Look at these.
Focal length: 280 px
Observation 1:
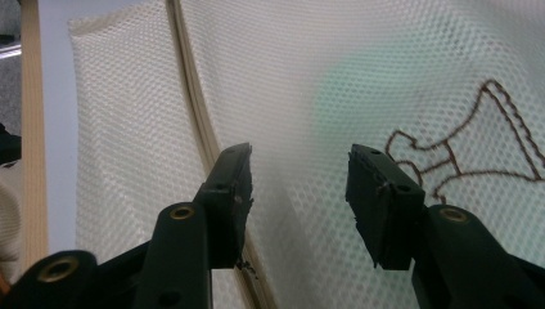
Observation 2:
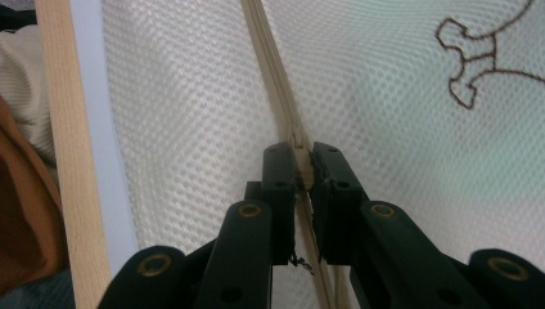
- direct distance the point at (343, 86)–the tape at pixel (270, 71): 3.9 centimeters
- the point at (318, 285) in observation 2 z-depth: 9.5 centimeters
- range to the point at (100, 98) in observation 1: 17.8 centimeters
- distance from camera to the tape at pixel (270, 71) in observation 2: 13.7 centimeters
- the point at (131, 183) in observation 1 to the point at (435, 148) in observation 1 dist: 16.4 centimeters
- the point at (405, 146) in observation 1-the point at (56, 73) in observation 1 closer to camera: the point at (405, 146) in observation 1
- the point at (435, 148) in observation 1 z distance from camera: 14.5 centimeters
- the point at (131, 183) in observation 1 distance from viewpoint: 15.4 centimeters
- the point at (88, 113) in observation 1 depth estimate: 17.4 centimeters
